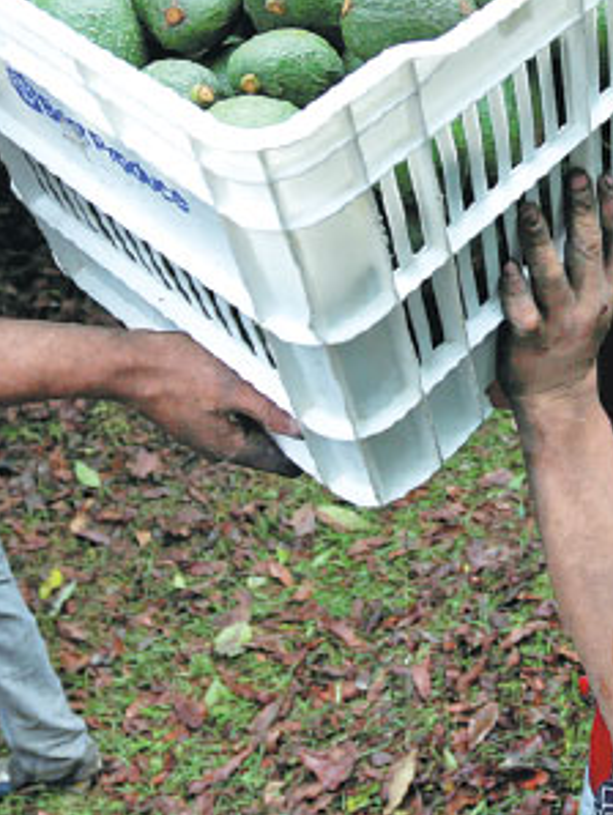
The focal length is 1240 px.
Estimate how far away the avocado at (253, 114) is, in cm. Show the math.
Opposite edges: (208, 112), (298, 112)
True span ≈ 11.6 cm
Span in pixels = 298 - 208 = 90 px
Depth = focal length * true span / span in pixels = 1240 * 11.6 / 90 = 159.8 cm
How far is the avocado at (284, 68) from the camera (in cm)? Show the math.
Opposite edges: (230, 53), (343, 78)
True span ≈ 16.0 cm
Span in pixels = sqrt((343 - 230)^2 + (78 - 53)^2) = 116 px
Depth = focal length * true span / span in pixels = 1240 * 16.0 / 116 = 171.0 cm
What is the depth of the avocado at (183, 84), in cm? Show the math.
Opposite edges: (154, 60), (217, 100)
True span ≈ 10.6 cm
Span in pixels = sqrt((217 - 154)^2 + (100 - 60)^2) = 75 px
Depth = focal length * true span / span in pixels = 1240 * 10.6 / 75 = 175.3 cm
